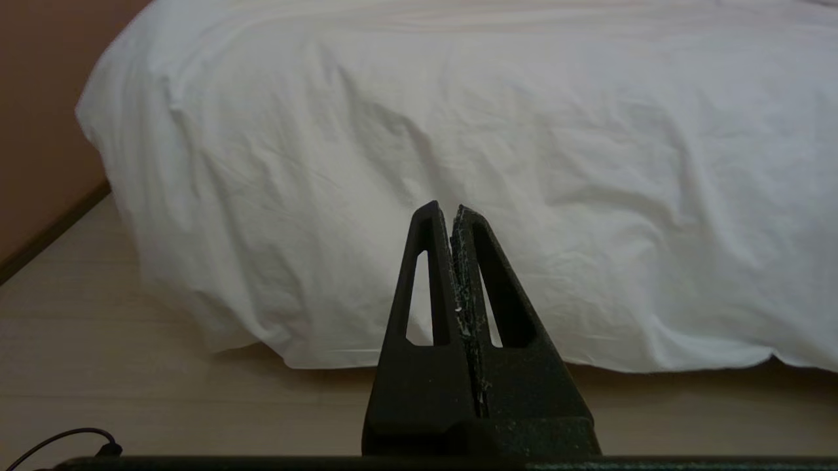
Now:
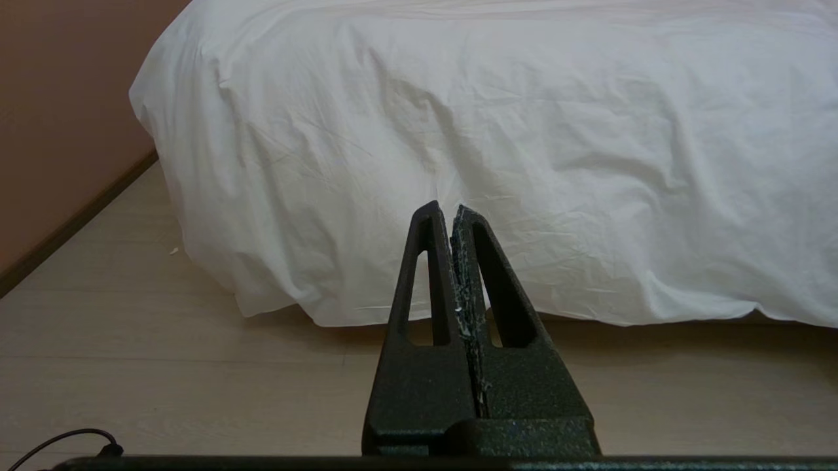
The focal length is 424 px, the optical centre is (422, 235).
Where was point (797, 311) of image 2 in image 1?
[818, 357]
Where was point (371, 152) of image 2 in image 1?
[340, 183]
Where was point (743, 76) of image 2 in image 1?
[760, 100]
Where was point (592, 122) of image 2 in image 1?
[589, 152]
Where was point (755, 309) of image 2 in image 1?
[772, 355]
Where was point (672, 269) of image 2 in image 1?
[679, 314]
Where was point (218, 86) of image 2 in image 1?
[169, 108]
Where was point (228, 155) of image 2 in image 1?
[180, 184]
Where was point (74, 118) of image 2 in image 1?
[38, 130]
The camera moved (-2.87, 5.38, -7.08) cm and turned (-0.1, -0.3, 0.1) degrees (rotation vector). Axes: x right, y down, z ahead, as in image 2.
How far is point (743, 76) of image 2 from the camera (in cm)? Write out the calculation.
Match in image 1: (760, 100)
Lens distortion: small
Corrected for the turn = (760, 100) rotated by (0.1, 0.3, -0.1) degrees = (764, 98)
Disparity in y = 98 - 76 = 22 px
Pixels from centre = 98 - 235 = -137 px
Depth = (focal length × move down - pixels from centre × move ahead) / disparity = (424 × 5.38 - (-137) × (-7.08)) / 22 = (2281.12 - 969.96) / 22 = 1311.16 / 22 = 59.6 cm
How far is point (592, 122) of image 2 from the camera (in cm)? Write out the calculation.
Match in image 1: (589, 152)
Lens distortion: small
Corrected for the turn = (589, 152) rotated by (0.1, 0.3, -0.1) degrees = (591, 151)
Disparity in y = 151 - 122 = 29 px
Pixels from centre = 151 - 235 = -84 px
Depth = (focal length × move down - pixels from centre × move ahead) / disparity = (424 × 5.38 - (-84) × (-7.08)) / 29 = (2281.12 - 594.72) / 29 = 1686.4 / 29 = 58.2 cm
